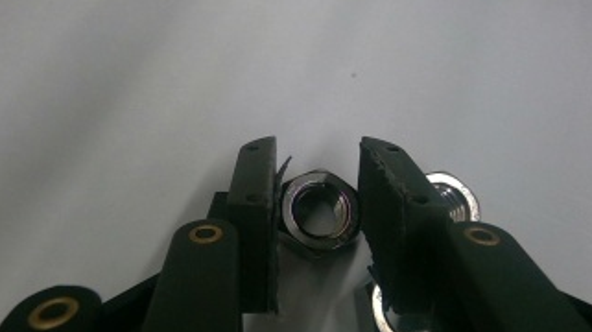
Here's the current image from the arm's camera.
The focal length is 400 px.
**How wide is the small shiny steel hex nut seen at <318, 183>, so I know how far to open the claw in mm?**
18

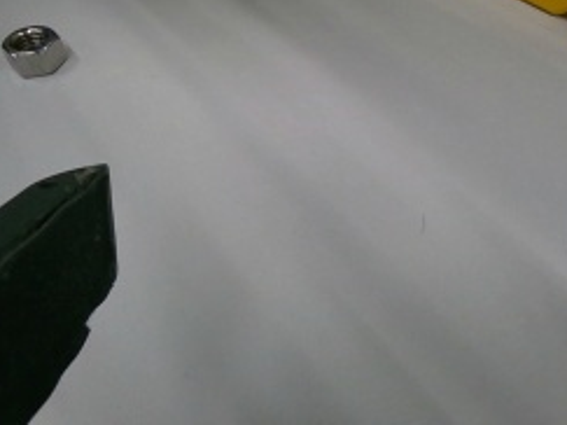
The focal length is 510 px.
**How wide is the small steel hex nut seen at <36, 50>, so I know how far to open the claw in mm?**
23

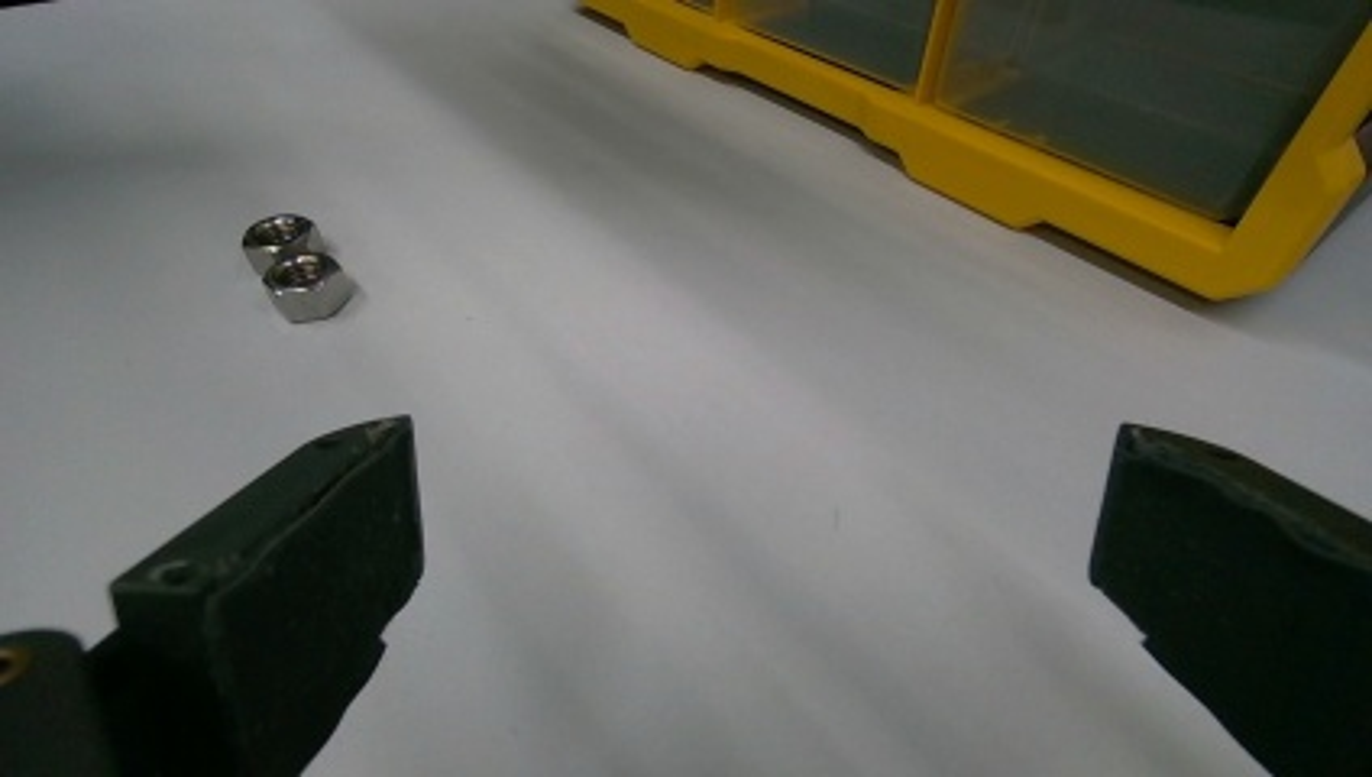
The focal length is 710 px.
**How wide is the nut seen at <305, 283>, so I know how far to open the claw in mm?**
22

